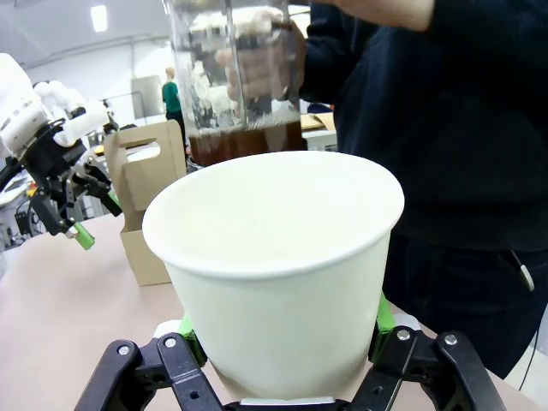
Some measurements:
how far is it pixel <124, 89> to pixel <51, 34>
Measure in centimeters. 205.2 centimeters
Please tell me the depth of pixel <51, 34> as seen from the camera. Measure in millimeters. 3309 millimeters
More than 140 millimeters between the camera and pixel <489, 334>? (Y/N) Y
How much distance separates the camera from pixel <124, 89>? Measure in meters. 5.276 meters
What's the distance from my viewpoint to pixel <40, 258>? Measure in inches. 21.6 inches
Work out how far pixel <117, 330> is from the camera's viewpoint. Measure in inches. 13.5 inches
